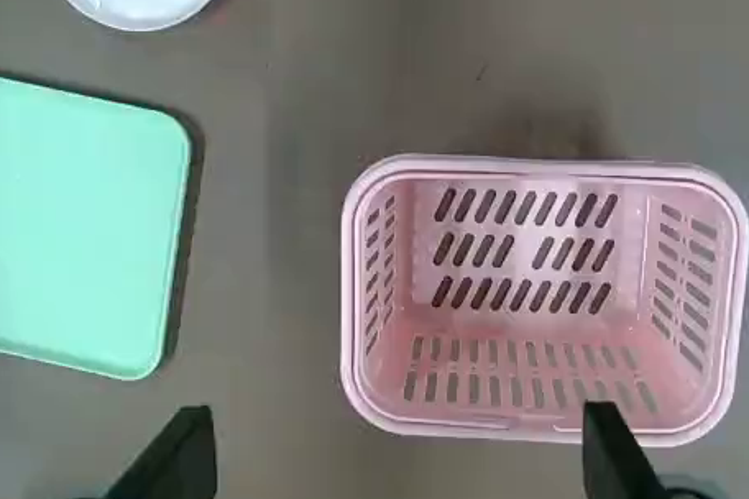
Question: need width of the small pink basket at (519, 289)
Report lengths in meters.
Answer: I'd put it at 0.27 m.

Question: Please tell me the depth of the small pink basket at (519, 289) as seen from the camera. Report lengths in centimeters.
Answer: The depth is 59 cm.

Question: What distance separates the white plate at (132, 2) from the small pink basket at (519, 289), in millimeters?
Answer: I'd say 438 mm.

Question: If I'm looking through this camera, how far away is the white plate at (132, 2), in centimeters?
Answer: 57 cm, roughly.

